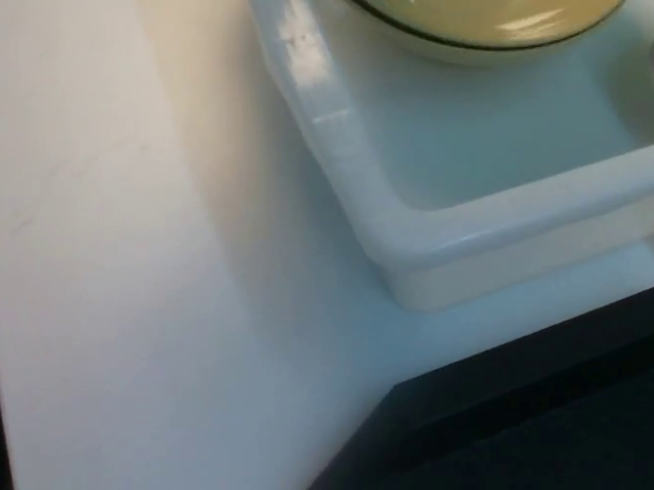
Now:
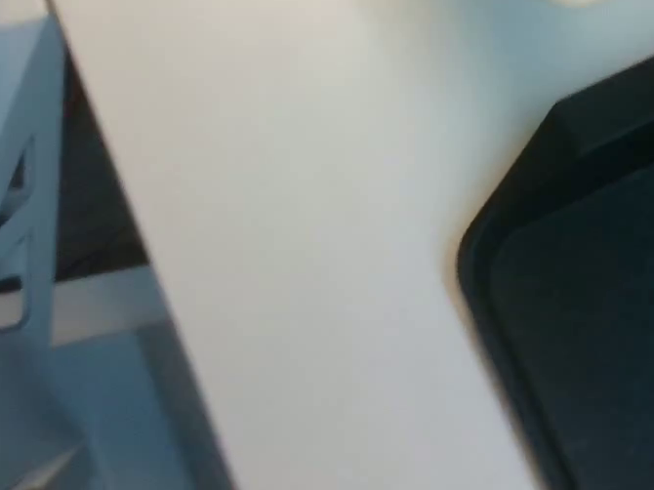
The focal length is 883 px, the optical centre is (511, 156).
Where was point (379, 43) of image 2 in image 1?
[255, 329]
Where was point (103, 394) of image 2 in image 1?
out of view
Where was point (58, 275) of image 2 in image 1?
out of view
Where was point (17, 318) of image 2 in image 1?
out of view
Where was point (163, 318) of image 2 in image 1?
out of view
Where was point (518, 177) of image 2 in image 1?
[356, 448]
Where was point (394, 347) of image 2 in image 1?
out of view
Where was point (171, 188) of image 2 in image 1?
[49, 440]
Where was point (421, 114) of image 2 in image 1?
[281, 391]
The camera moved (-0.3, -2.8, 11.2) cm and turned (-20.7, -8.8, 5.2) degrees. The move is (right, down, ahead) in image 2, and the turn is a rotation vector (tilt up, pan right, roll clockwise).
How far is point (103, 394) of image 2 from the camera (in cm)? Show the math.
In image 1: out of view, so can't triangulate
Depth by eye ≈ 50.1 cm
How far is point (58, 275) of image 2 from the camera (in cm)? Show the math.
In image 1: out of view, so can't triangulate
Depth by eye ≈ 51.2 cm
